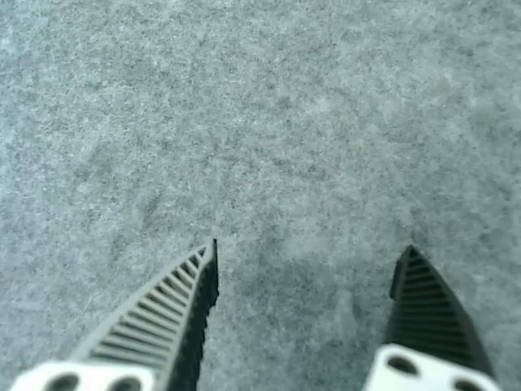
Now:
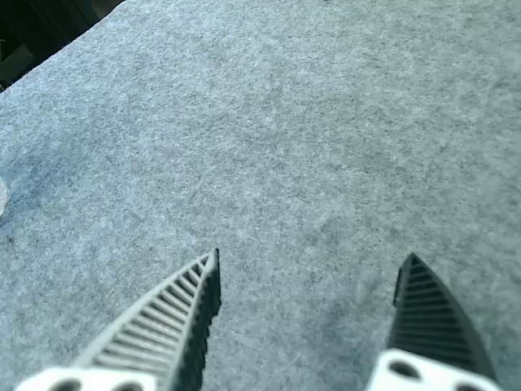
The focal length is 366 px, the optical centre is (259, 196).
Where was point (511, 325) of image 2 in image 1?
[283, 208]
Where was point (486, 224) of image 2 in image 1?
[251, 119]
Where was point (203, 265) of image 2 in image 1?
on the gripper
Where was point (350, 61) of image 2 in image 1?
out of view
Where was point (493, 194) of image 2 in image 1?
[254, 87]
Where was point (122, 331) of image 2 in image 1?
on the gripper
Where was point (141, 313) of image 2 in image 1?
on the gripper
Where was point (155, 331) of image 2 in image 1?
on the gripper
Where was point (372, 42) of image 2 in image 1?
out of view
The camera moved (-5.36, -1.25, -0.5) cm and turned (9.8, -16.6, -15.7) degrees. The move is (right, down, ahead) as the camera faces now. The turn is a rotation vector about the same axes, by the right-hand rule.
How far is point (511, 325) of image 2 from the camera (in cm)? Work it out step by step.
Same point in image 1: (283, 208)
Lens distortion: small
Without the rotation = (283, 208) rotated by (-9.8, 16.6, 15.7) degrees = (382, 296)
Disparity in x = 382 - 511 = -129 px
Pixels from centre = 382 - 259 = 123 px
Depth = (focal length · move right - pixels from centre · move ahead) / disparity = (366 · (-5.36) - 123 · (-0.5)) / (-129) = (-1961.76 - (-61.5)) / (-129) = -1900.26 / (-129) = 14.7 cm
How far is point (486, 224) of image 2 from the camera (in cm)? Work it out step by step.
Same point in image 1: (251, 119)
Lens distortion: small
Without the rotation = (251, 119) rotated by (-9.8, 16.6, 15.7) degrees = (371, 196)
Disparity in x = 371 - 486 = -115 px
Pixels from centre = 371 - 259 = 112 px
Depth = (focal length · move right - pixels from centre · move ahead) / disparity = (366 · (-5.36) - 112 · (-0.5)) / (-115) = (-1961.76 - (-56)) / (-115) = -1905.76 / (-115) = 16.6 cm
